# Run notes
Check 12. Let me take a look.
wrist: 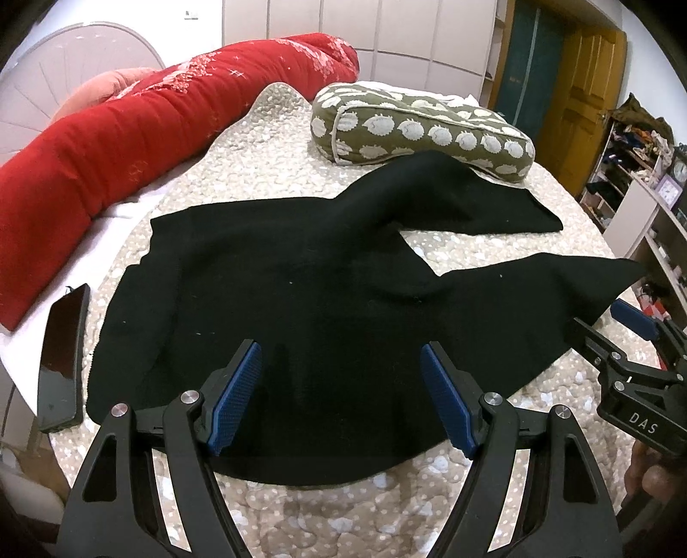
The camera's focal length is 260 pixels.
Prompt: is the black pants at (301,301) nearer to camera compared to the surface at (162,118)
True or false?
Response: true

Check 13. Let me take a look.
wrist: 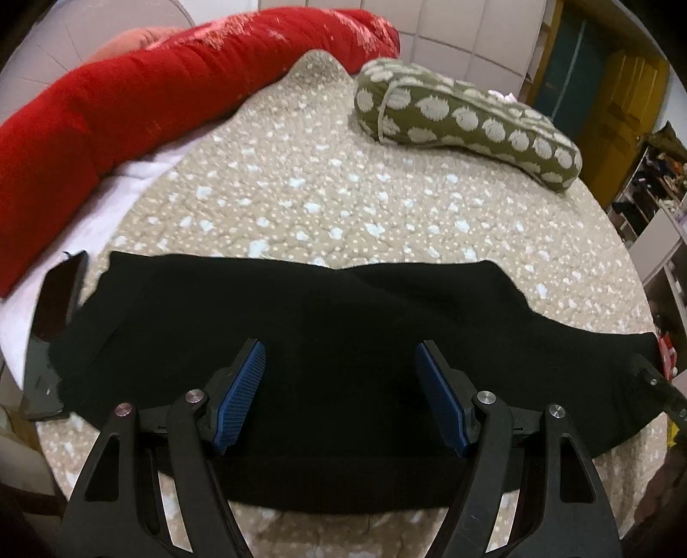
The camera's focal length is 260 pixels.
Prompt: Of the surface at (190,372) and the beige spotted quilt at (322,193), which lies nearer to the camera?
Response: surface at (190,372)

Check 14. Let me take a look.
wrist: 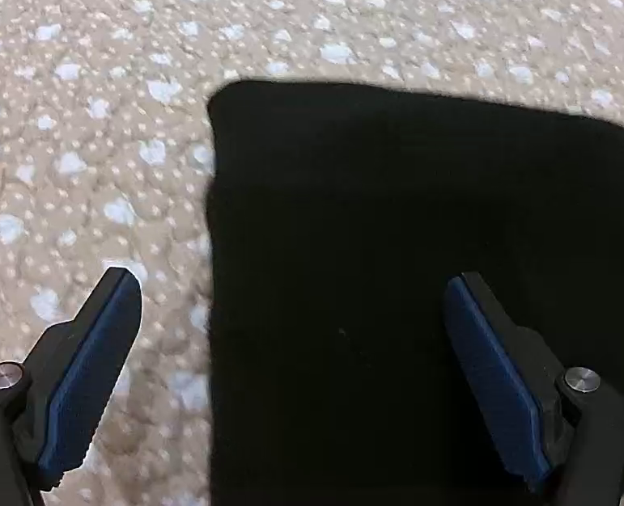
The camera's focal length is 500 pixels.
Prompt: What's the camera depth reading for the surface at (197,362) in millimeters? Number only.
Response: 165

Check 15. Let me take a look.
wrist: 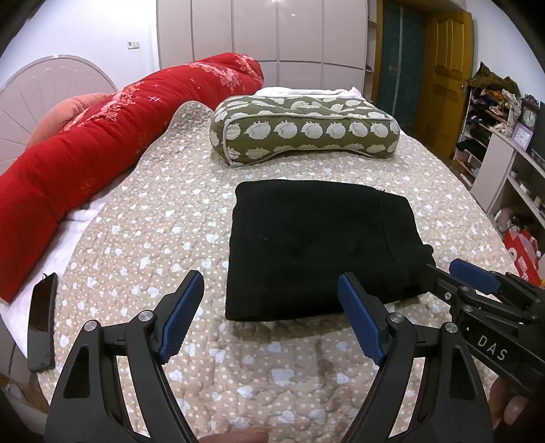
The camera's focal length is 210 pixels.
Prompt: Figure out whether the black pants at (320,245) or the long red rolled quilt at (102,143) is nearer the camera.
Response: black pants

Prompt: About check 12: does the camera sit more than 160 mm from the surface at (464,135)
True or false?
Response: true

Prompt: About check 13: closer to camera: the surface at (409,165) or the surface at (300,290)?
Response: surface at (300,290)

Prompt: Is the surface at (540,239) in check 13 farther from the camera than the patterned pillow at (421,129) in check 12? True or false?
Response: false

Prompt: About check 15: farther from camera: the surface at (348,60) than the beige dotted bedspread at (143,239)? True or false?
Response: true

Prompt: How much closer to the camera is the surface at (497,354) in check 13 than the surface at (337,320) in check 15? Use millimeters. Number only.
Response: 43

